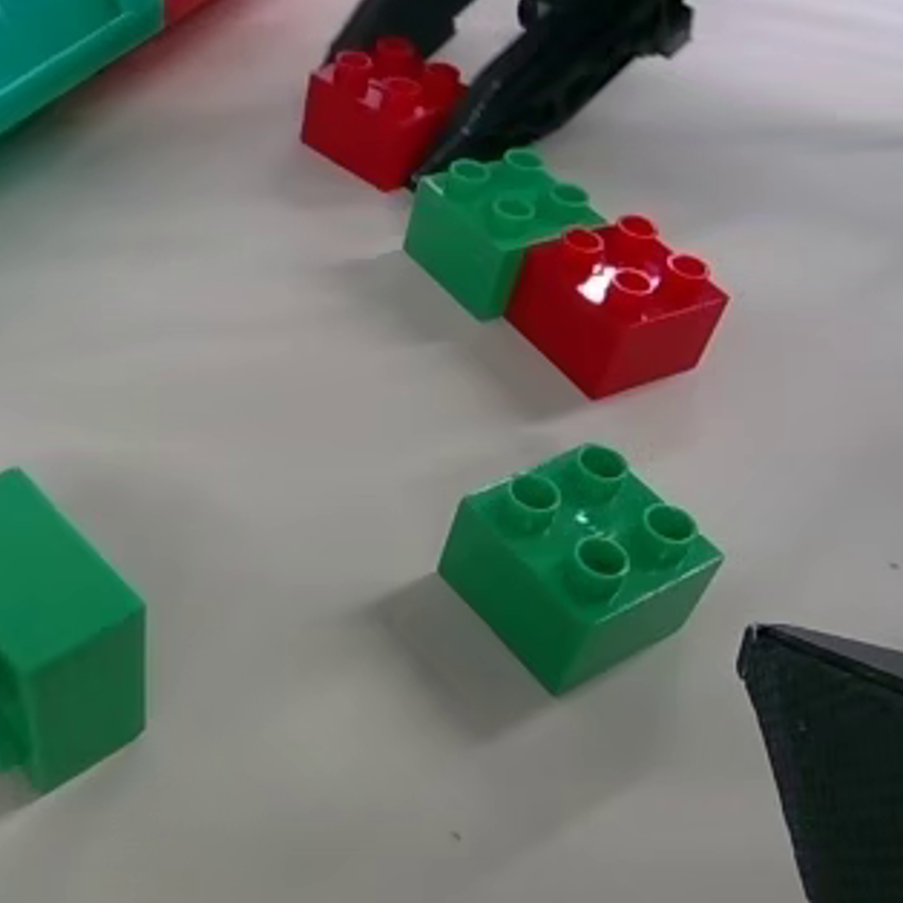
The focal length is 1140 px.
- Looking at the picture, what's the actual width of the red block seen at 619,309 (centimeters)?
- 4.0 centimeters.
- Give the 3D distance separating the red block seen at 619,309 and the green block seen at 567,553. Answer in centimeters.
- 7.5 centimeters.
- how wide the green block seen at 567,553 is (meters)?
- 0.036 meters.
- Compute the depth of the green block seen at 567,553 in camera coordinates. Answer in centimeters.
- 17.9 centimeters.
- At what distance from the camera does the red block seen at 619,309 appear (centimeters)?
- 22.9 centimeters.
